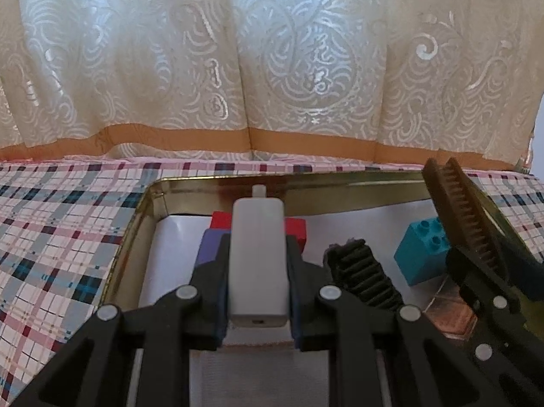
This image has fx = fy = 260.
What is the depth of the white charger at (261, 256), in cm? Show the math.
True size ≈ 2.0 cm
Edge pixels: (229, 256), (285, 256)
Size in the image = 285 - 229 = 56 px
Depth = focal length × true size / size in the image = 260 × 2.0 / 56 = 9.3 cm
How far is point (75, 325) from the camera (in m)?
0.131
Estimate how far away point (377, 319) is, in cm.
6.7
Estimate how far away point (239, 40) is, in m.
0.240
